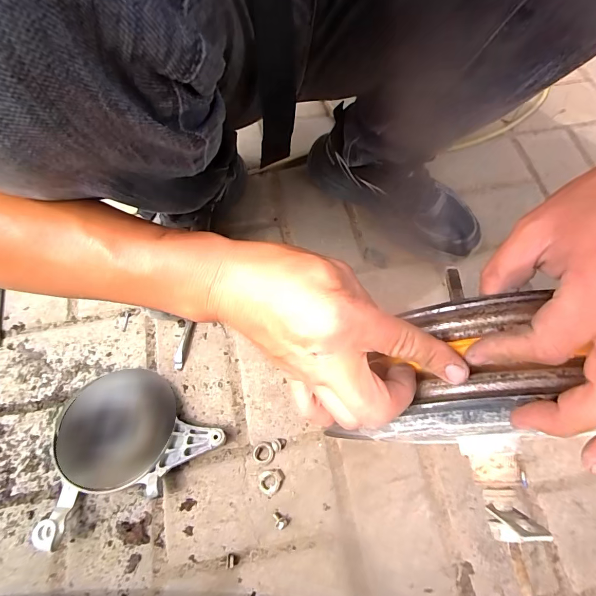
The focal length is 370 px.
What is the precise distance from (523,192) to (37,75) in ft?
2.056

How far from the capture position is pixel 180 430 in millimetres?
415

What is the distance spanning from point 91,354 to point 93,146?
1.259 ft

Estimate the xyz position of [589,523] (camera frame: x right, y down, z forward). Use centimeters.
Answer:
(30.8, 23.9, 38.7)

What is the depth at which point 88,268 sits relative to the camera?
209mm

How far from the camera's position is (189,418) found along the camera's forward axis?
1.416 ft

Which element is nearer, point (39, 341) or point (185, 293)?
point (185, 293)

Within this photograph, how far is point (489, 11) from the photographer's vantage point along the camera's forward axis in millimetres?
242

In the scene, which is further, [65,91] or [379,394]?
[379,394]

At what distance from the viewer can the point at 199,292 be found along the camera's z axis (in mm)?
215

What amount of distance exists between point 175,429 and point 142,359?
10.2 cm

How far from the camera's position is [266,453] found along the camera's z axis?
1.358 feet

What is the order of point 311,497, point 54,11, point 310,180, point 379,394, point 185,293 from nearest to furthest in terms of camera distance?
point 54,11 < point 379,394 < point 185,293 < point 311,497 < point 310,180

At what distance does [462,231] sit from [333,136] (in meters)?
0.216

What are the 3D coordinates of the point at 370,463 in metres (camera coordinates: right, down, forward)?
(0.082, 0.185, 0.411)

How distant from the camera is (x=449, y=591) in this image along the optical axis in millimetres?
364

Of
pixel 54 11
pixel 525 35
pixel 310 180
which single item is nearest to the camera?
pixel 54 11

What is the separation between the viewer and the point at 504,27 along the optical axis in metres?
0.238

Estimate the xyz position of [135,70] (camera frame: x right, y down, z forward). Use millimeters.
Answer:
(-59, -83, 133)

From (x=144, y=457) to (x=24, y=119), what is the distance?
36.3cm

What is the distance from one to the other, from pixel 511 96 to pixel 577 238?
179 millimetres

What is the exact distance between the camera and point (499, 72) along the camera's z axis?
26.9 centimetres

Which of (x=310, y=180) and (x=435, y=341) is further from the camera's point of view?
(x=310, y=180)
